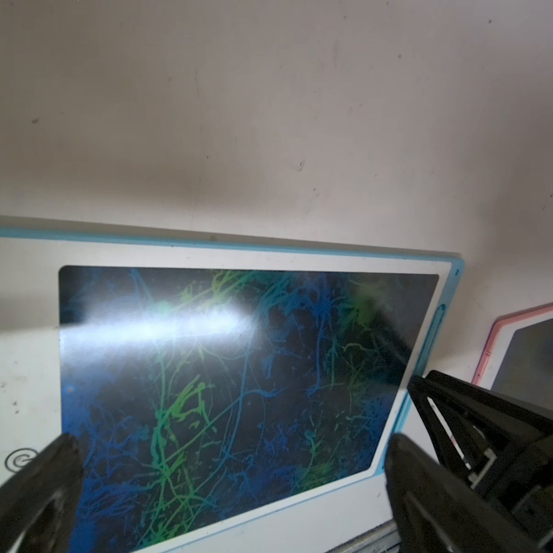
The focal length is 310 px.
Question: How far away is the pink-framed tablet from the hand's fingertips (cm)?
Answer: 40.4 cm.

